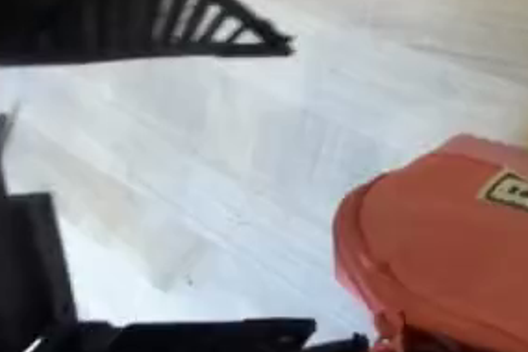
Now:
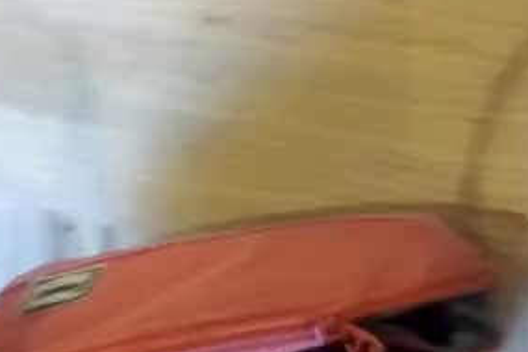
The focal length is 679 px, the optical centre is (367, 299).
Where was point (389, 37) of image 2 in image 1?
out of view
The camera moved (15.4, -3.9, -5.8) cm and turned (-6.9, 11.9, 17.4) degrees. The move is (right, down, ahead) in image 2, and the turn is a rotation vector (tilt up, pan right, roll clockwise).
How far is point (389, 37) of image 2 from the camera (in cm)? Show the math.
Same point in image 1: out of view, so can't triangulate
Depth ≈ 26.3 cm
